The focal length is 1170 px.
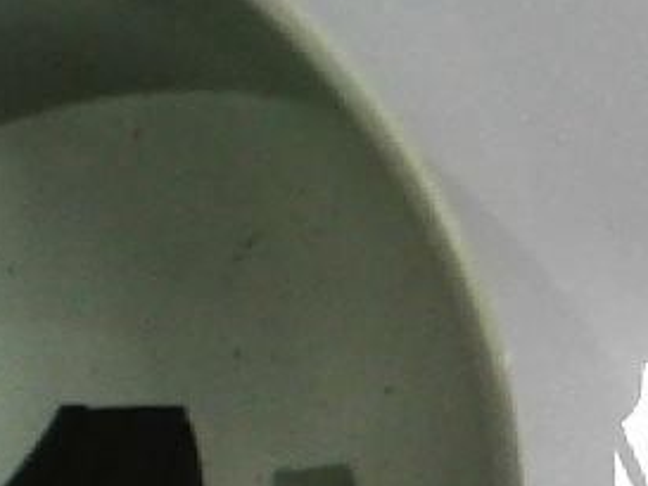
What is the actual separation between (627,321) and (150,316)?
0.070m

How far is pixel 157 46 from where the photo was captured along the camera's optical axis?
0.161 metres

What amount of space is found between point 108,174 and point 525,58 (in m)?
0.062

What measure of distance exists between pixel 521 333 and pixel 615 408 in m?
0.018

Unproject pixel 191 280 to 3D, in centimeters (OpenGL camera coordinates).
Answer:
(-1.9, -0.5, -17.1)

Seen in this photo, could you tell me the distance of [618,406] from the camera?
17.3 centimetres

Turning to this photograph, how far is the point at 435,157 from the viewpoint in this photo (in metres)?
0.169

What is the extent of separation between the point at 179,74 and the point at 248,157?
0.049 feet

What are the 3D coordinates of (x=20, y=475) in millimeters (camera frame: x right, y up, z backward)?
(-25, -19, -102)

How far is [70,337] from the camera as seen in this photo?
0.177 meters

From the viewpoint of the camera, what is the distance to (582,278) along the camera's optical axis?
0.556 feet

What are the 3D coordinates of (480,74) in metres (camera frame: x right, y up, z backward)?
(0.022, 0.024, -0.166)

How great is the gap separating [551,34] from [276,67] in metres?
0.039

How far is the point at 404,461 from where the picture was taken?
6.73 inches

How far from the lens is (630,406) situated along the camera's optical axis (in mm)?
172

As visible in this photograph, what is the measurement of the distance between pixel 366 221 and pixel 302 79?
0.072 feet

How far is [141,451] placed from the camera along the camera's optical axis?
105 millimetres

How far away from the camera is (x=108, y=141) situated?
0.169 metres
